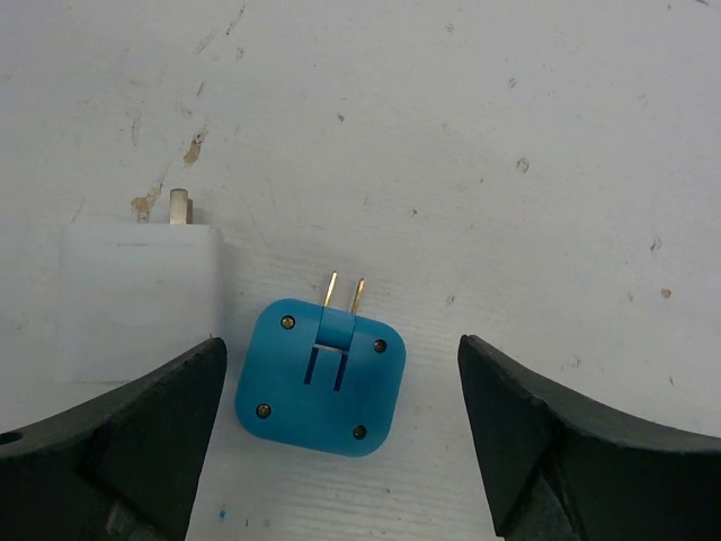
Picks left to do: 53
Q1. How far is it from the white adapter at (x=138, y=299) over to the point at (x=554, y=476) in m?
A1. 0.138 m.

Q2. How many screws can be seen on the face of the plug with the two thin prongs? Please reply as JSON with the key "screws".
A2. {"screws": 4}

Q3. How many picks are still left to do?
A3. 53 picks

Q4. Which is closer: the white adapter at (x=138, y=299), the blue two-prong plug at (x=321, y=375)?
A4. The white adapter.

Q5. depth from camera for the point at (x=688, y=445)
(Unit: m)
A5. 0.062 m.

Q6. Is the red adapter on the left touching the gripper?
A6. The adapter on the left is white, not red.

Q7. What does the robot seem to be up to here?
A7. It seems to be lining up its gripper to pick up the plug between its fingers.

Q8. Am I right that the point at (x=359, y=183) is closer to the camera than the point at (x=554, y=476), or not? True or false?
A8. False.

